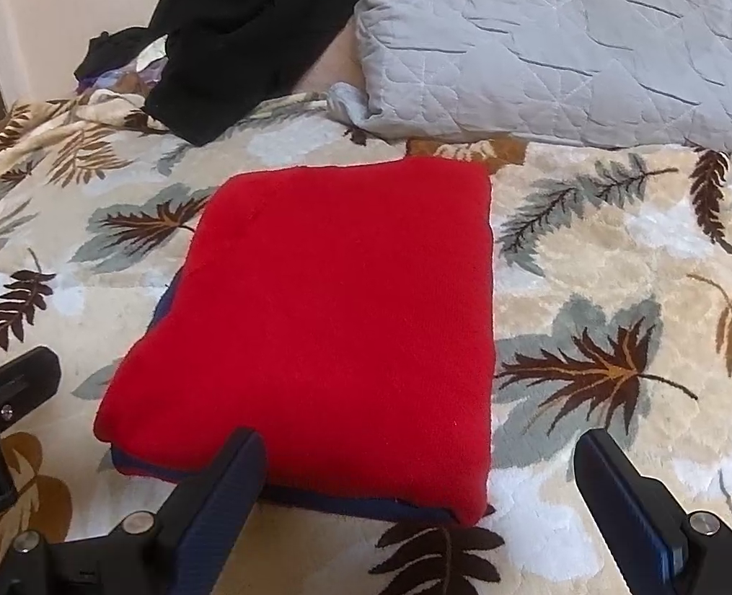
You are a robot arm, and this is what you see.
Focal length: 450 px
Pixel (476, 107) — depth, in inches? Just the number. 15.5
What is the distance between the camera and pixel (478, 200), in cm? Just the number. 30.5
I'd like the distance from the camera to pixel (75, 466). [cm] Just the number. 21.1
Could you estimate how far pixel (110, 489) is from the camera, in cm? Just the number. 20.3
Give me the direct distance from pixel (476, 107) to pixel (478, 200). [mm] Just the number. 149
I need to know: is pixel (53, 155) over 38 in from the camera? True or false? False
